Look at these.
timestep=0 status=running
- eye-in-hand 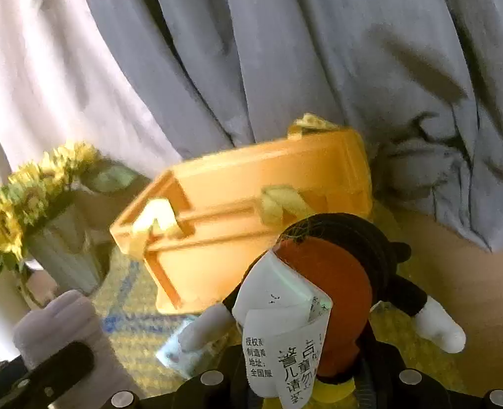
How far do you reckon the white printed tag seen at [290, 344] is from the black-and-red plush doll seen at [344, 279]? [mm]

27

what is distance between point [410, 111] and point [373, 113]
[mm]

60

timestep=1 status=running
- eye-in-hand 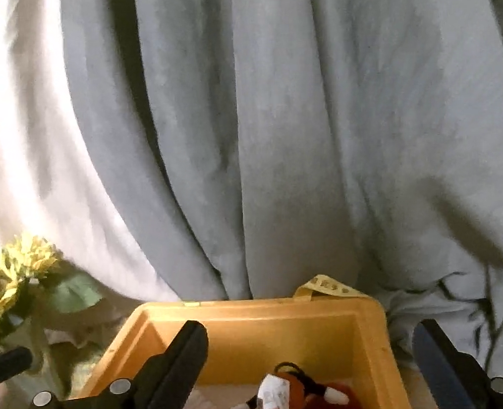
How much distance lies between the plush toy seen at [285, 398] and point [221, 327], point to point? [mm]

140

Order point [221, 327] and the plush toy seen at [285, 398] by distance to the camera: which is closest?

plush toy seen at [285, 398]

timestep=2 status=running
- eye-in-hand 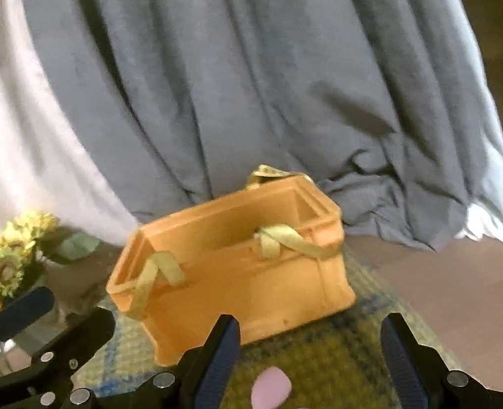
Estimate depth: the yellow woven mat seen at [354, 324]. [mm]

337

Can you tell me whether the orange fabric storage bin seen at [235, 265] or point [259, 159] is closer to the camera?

orange fabric storage bin seen at [235, 265]

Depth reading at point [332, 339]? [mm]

328

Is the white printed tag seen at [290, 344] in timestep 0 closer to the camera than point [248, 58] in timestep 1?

yes

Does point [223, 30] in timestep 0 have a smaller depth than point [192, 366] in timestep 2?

no

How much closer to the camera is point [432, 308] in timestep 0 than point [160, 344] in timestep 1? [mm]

241

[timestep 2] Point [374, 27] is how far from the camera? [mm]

352

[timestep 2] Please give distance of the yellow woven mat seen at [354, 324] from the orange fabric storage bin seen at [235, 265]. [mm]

164

